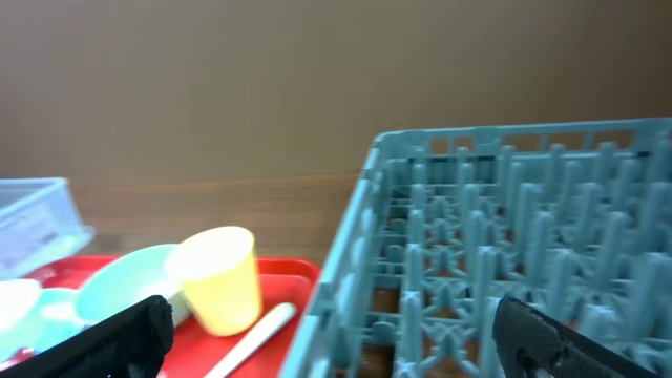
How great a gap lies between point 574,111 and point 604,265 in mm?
328

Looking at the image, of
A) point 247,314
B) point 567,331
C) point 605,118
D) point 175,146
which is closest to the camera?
point 567,331

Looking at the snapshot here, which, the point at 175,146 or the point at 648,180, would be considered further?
the point at 175,146

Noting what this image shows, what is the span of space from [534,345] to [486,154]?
0.404m

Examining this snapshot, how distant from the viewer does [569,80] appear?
0.508m

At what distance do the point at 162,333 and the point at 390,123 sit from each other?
53.4 centimetres

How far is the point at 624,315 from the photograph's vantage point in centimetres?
25.9

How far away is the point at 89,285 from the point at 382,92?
1.546ft

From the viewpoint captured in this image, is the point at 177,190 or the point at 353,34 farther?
the point at 177,190

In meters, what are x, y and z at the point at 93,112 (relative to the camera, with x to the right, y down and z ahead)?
(-0.472, -0.149, 0.668)

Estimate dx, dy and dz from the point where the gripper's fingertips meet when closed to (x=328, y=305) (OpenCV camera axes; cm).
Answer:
(-0.3, 4.7, 14.3)

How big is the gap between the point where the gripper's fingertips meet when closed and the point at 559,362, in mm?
53

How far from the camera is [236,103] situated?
0.610 metres

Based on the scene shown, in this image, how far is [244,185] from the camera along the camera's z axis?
65.5cm

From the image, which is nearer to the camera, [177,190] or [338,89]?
[338,89]

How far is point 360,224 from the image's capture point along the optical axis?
0.318 meters

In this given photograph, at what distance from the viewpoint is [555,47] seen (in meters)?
0.492

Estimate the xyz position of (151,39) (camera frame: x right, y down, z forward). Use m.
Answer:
(-0.312, -0.256, 0.582)

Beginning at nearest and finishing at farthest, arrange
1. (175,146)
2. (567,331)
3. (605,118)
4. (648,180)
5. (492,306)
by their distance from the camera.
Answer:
(567,331), (492,306), (648,180), (605,118), (175,146)

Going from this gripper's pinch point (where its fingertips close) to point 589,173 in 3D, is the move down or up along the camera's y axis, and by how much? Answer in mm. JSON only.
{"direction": "up", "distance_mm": 51}

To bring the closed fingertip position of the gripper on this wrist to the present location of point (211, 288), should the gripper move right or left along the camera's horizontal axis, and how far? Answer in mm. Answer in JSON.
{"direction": "left", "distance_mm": 102}

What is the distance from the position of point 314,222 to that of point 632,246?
1.185 ft

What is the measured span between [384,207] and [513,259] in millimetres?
164

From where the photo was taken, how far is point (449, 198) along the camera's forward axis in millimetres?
451

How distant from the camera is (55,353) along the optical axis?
62mm

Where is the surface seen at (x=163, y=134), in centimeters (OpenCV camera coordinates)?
(-33.3, -10.4, 66.5)

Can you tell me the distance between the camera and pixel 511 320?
86 mm
